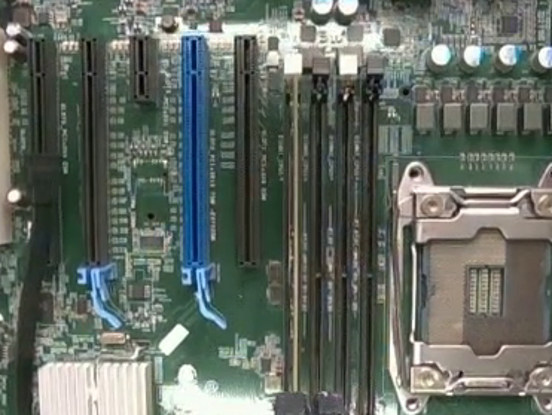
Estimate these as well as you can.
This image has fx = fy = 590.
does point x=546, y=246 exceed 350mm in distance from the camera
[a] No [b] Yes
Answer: a
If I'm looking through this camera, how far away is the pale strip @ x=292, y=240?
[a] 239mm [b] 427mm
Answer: a
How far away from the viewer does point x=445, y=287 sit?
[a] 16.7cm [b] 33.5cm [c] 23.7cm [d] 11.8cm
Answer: c
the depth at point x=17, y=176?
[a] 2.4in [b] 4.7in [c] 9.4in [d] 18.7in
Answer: c
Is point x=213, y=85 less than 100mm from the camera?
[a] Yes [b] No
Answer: b
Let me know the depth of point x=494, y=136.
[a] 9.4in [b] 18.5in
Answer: a
